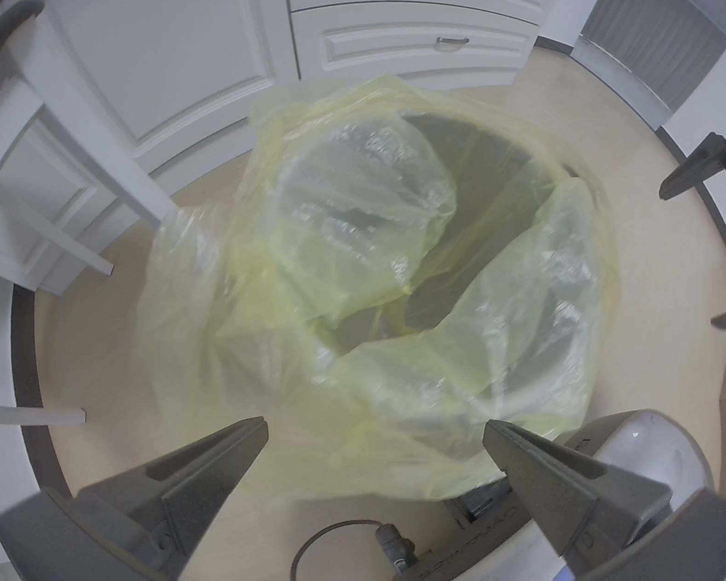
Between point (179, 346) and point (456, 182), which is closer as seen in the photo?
point (456, 182)

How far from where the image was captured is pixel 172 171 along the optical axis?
15.70 inches

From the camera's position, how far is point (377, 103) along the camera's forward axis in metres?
0.16

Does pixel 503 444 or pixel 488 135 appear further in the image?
pixel 488 135

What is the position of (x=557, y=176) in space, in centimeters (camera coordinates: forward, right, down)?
(14.4, 15.1, -9.2)

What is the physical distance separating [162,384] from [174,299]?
14.8 centimetres

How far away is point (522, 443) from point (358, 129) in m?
0.20

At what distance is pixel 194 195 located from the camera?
0.44 m

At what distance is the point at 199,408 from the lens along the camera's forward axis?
12.01 inches

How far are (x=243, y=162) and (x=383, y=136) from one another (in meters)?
0.45

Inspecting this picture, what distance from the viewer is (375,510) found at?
256 mm

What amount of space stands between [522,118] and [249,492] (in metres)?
1.11

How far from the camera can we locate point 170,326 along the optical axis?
13.64 inches

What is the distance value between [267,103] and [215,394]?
1.776ft

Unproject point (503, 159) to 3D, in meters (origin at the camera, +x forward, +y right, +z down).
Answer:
(0.167, 0.115, -0.111)

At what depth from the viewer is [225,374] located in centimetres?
32.3

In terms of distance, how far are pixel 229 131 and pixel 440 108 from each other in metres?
0.45

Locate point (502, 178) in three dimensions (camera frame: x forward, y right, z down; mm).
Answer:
(176, 118, -98)

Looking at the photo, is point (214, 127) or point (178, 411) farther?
point (214, 127)

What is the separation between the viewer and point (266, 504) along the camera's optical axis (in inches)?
10.23

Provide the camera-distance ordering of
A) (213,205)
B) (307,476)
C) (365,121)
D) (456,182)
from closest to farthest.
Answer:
(365,121), (456,182), (307,476), (213,205)

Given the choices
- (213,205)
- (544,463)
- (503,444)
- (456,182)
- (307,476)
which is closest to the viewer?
(544,463)

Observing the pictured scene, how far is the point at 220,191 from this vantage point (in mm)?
443
